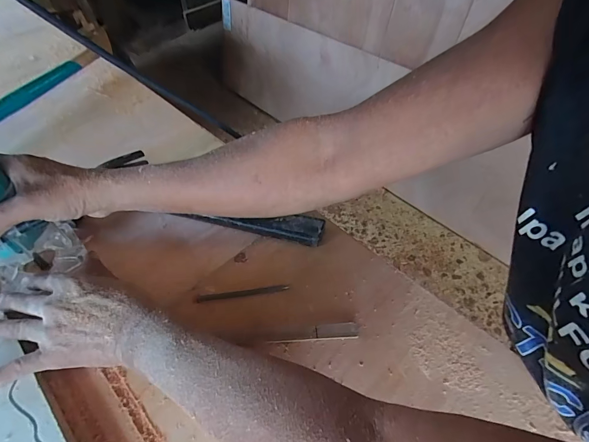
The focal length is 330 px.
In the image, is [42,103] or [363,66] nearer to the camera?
[42,103]

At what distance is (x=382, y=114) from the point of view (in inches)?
10.27

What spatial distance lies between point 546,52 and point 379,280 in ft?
0.816

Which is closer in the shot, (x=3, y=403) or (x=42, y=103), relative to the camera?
(x=3, y=403)

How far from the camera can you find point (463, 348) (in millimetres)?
324

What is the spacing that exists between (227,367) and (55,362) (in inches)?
6.26

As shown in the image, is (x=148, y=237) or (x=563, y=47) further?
(x=148, y=237)

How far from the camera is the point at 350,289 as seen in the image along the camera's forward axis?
0.365m

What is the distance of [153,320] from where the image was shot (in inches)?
11.48

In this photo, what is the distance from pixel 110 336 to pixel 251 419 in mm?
154

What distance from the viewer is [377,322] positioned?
13.44 inches

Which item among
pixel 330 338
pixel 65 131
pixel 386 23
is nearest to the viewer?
pixel 330 338

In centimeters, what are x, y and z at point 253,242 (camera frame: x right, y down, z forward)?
(-5.0, 2.7, 40.3)

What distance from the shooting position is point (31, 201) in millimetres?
288

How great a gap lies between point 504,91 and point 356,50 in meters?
1.388

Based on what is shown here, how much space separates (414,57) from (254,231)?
1.193 metres

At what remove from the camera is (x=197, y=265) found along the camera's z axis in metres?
0.382

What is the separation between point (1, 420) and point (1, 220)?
164mm

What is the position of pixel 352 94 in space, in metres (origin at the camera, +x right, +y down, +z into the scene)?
(0.276, -0.602, 1.557)

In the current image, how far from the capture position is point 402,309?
1.150 feet

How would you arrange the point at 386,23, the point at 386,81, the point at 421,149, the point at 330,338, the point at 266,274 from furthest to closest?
the point at 386,81
the point at 386,23
the point at 266,274
the point at 330,338
the point at 421,149

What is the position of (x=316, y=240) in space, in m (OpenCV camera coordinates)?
(0.026, 0.023, 0.384)

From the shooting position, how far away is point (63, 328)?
0.921 ft
